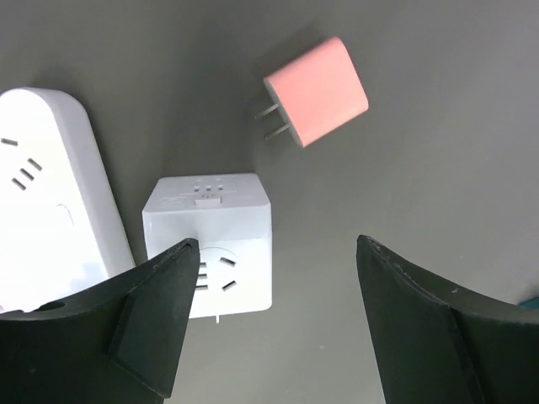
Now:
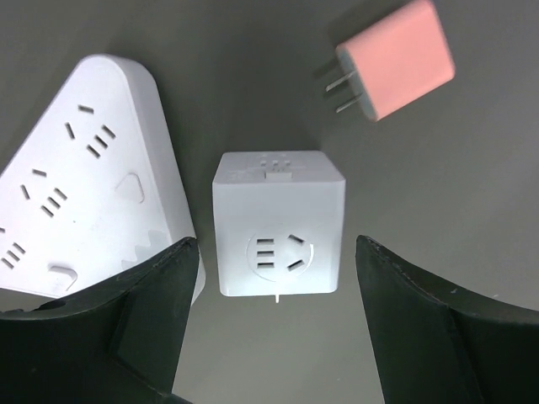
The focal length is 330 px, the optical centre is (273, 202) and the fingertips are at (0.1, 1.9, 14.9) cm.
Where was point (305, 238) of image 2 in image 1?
[236, 259]
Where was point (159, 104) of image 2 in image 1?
[90, 133]
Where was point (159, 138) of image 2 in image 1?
[89, 168]
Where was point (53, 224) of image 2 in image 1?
out of view
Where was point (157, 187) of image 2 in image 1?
[89, 217]
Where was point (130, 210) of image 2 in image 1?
[60, 242]
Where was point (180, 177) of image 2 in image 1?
[116, 204]
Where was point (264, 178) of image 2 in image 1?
[193, 205]
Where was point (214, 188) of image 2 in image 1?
[144, 216]
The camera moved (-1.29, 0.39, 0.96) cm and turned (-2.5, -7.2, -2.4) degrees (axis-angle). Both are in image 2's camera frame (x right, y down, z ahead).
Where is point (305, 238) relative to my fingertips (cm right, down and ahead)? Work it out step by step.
In image 1: (236, 259)
Lens distortion: small
With the camera's turn undone = (236, 259) rotated by (2.5, 7.2, 2.4) degrees = (276, 243)
Parallax in x = 276 - 305 = -29 px
Pixels from centre = 276 - 273 = 3 px
Depth = (focal length * move right - pixels from centre * move ahead) / parallax = (330 * (-1.29) - 3 * 0.96) / (-29) = (-425.7 - 2.88) / (-29) = -428.58 / (-29) = 14.8 cm
Right of the camera = (x - centre x) * depth / focal length = (305 - 273) * 14.8 / 330 = 1.4 cm
Down from the camera = (y - centre y) * depth / focal length = (238 - 202) * 14.8 / 330 = 1.6 cm
Offset = (right, down, depth) - fingertips = (1.4, 1.6, 14.8) - (0.1, 1.9, 14.9) = (1.3, -0.3, -0.1) cm
Between the fingers? yes
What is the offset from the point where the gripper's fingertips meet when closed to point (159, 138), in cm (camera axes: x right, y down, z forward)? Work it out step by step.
In image 1: (89, 168)
Lens distortion: small
With the camera's turn undone = (89, 168) rotated by (2.5, 7.2, 2.4) degrees = (141, 149)
Parallax in x = 141 - 159 = -18 px
Pixels from centre = 141 - 273 = -132 px
Depth = (focal length * move right - pixels from centre * move ahead) / parallax = (330 * (-1.29) - (-132) * 0.96) / (-18) = (-425.7 - (-126.72)) / (-18) = -298.98 / (-18) = 16.6 cm
Right of the camera = (x - centre x) * depth / focal length = (159 - 273) * 16.6 / 330 = -5.7 cm
Down from the camera = (y - centre y) * depth / focal length = (138 - 202) * 16.6 / 330 = -3.2 cm
Offset = (right, down, depth) - fingertips = (-5.7, -3.2, 16.6) - (0.1, 1.9, 14.9) = (-5.8, -5.1, 1.7) cm
Between the fingers? no
